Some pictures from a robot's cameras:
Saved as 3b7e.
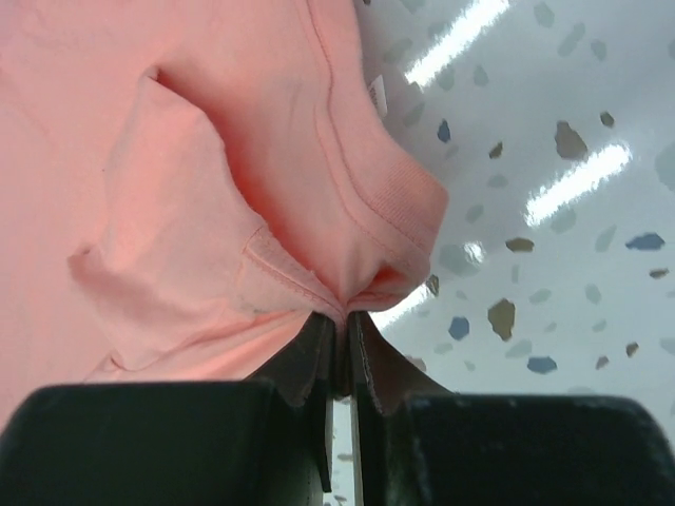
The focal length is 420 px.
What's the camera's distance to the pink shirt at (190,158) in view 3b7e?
0.232 m
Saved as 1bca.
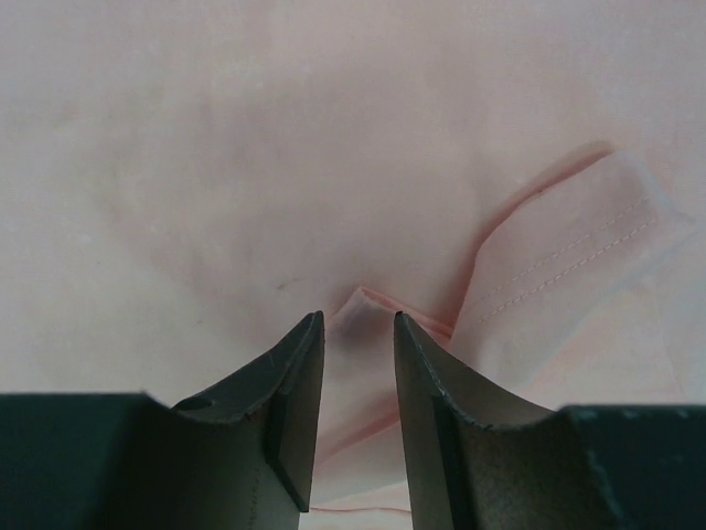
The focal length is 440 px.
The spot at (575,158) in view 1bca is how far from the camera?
0.153 m
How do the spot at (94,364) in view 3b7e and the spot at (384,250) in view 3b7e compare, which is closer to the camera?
the spot at (384,250) in view 3b7e
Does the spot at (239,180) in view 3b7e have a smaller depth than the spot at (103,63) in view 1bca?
nope
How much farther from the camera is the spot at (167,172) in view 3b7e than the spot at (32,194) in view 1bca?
0.095 m
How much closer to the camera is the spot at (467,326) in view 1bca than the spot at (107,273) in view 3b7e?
0.128 m
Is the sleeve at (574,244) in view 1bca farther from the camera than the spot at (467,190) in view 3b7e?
nope
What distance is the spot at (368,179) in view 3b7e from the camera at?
0.177 m
